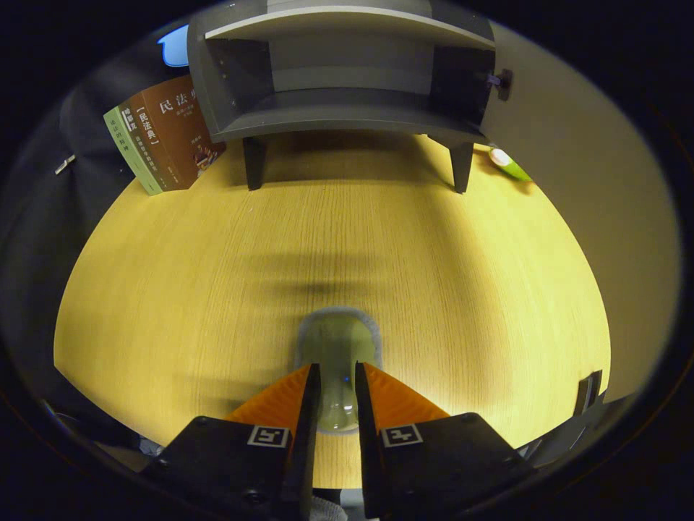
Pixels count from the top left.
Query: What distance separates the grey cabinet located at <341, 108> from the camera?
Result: Maybe 11.4 cm.
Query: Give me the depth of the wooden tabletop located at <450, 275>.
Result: 12.2 cm or so.
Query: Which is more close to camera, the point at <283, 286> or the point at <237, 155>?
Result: It's the point at <283, 286>.
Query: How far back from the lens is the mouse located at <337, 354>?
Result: It's 9.9 cm away.
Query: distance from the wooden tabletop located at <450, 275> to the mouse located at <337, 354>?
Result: Roughly 7.6 cm in a straight line.
